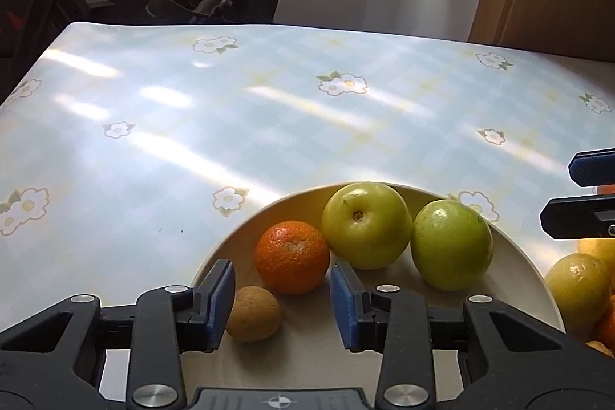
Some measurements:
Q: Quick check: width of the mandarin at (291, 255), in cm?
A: Just about 3.7 cm.
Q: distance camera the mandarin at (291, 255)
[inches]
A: I'd say 8.0 in.
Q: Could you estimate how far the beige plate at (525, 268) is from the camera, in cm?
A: That's 21.0 cm.
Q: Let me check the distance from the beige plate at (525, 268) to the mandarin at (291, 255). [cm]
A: Just about 13.5 cm.
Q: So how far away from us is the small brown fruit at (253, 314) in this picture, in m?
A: About 0.189 m from the camera.
